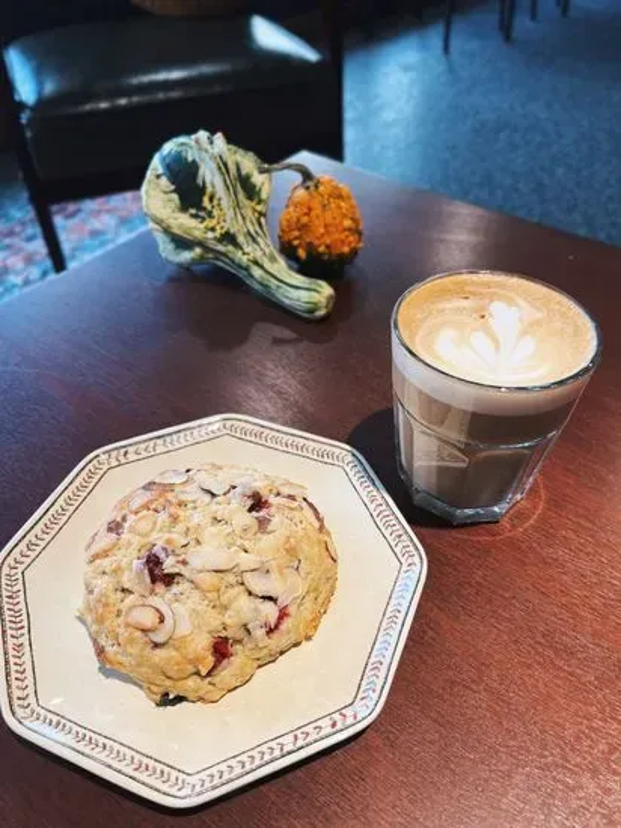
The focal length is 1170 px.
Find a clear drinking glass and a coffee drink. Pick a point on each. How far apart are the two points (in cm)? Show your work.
Clear drinking glass: at (475, 431), depth ~ 49.9 cm
Coffee drink: at (483, 386), depth ~ 47.6 cm
Difference in the image plane ~ 1.9 cm
Depth difference = 49.9 - 47.6 = 2.3 cm
Distance = sqrt(difference in the image plane**2 + depth difference**2) = sqrt(1.9**2 + 2.3**2) = 3.0 cm
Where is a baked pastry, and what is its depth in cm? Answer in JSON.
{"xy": [205, 578], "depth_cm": 46.0}
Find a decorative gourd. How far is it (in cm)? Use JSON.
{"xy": [223, 219], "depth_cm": 65.1}
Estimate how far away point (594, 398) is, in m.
0.592
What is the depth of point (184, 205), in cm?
65.4
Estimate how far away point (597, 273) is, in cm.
67.7
